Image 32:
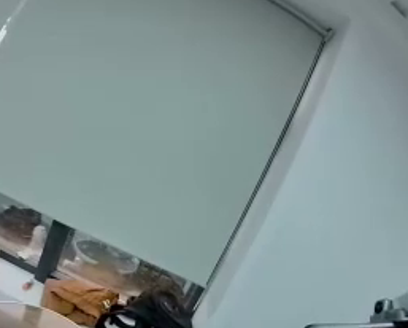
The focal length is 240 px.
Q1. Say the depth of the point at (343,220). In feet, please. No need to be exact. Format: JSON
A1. {"estimate_ft": 4}

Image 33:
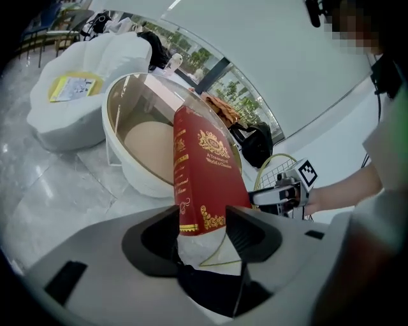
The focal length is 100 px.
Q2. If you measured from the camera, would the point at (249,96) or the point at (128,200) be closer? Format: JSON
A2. {"estimate": "point at (128,200)"}

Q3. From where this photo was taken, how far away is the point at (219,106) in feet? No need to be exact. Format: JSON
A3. {"estimate_ft": 2}

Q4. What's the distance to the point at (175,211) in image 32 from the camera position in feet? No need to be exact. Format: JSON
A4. {"estimate_ft": 4}

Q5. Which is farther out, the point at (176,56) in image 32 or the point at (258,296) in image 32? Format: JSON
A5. {"estimate": "point at (176,56) in image 32"}

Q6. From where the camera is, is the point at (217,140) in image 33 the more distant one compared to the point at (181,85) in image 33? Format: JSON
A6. {"estimate": false}

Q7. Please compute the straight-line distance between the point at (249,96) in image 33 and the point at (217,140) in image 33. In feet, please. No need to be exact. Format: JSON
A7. {"estimate_ft": 3}

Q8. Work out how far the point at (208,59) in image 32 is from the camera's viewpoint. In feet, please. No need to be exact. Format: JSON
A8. {"estimate_ft": 5}

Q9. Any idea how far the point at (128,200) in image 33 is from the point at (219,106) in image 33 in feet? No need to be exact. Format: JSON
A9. {"estimate_ft": 3}

